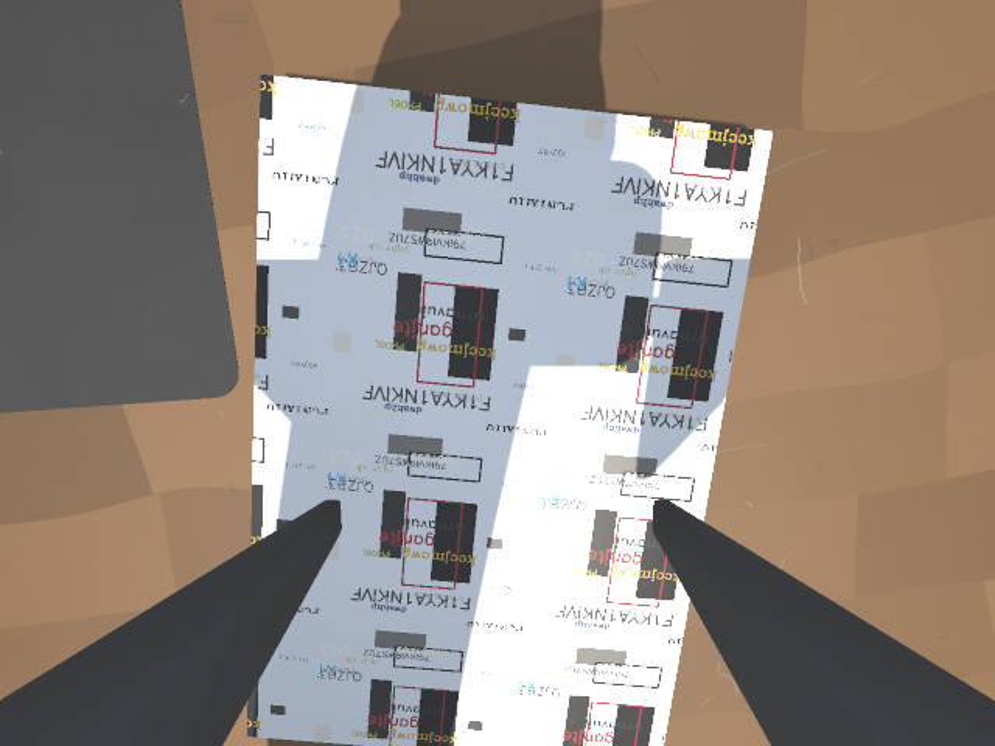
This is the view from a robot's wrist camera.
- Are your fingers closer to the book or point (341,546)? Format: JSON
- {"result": "book"}
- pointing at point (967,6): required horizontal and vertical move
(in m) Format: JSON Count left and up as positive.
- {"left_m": -0.156, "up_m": 0.159}
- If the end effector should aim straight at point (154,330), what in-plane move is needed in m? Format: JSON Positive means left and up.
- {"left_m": 0.124, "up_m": 0.052}
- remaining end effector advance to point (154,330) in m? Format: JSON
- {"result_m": 0.039}
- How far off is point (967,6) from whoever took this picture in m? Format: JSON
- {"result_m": 0.157}
